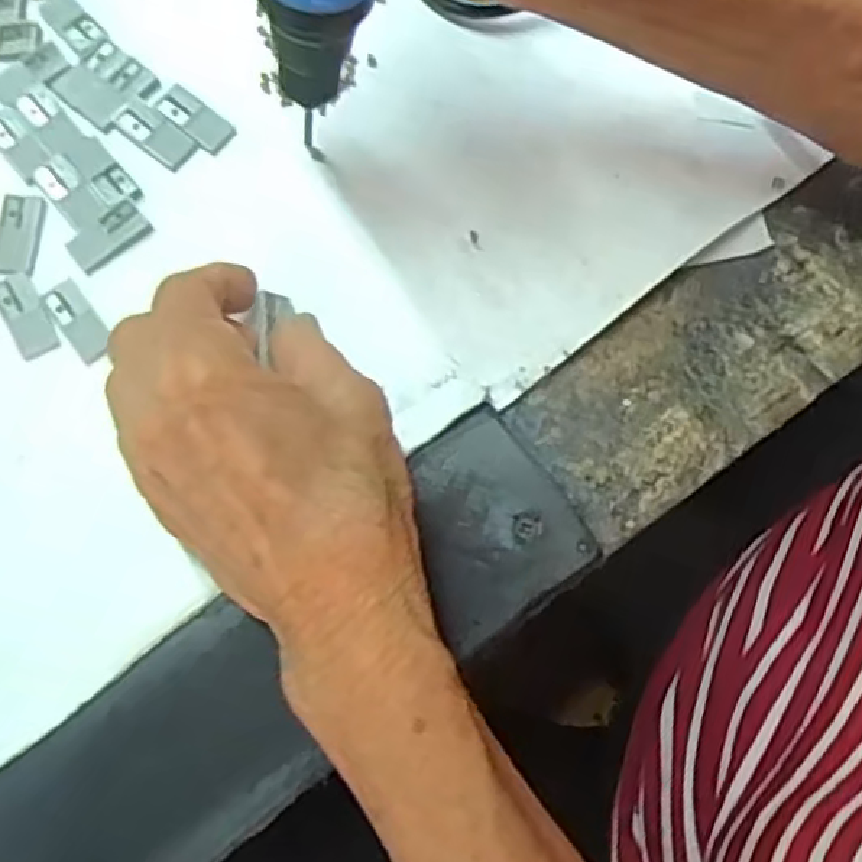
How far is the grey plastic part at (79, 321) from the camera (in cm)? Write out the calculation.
Edges: (52, 288), (103, 356)
Physical size ≈ 2.8 cm
Size in the image = √((103 − 52)² + (356 − 288)²) = 85 px
Focal length ≈ 890 px
Distance = focal length × physical size ÷ size in the image = 890 × 2.8 ÷ 85 = 29.3 cm
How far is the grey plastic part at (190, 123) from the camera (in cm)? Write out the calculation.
Edges: (165, 92), (225, 145)
Physical size ≈ 2.8 cm
Size in the image = √((225 − 165)² + (145 − 92)²) = 80 px
Distance = focal length × physical size ÷ size in the image = 890 × 2.8 ÷ 80 = 31.1 cm
